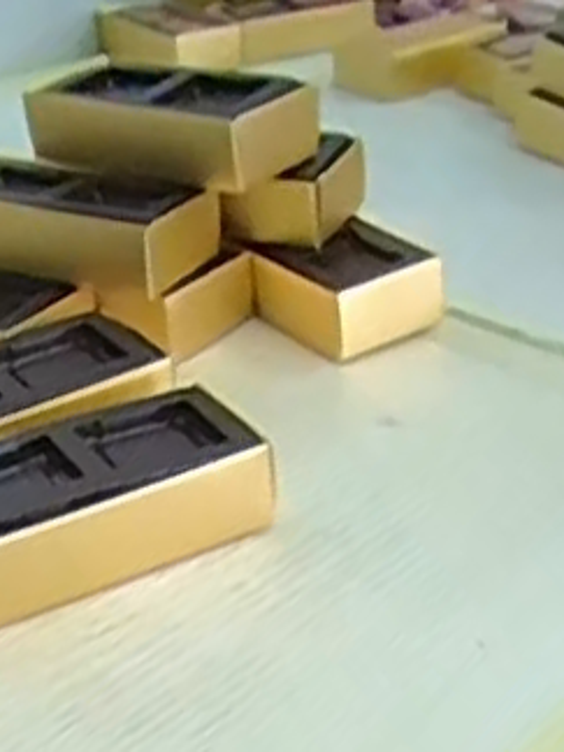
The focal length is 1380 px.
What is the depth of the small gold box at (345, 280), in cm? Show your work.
Edge pixels: (253, 288), (444, 288)
Actual size ≈ 8.0 cm
Size in the image = 444 - 253 = 191 px
Distance = focal length * actual size / size in the image = 1380 * 8.0 / 191 = 57.8 cm
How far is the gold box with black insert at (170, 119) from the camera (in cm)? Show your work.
Edge pixels: (26, 117), (319, 136)
Actual size ≈ 12.3 cm
Size in the image = sqrt((319 - 26)^2 + (136 - 117)^2) = 294 px
Distance = focal length * actual size / size in the image = 1380 * 12.3 / 294 = 57.7 cm
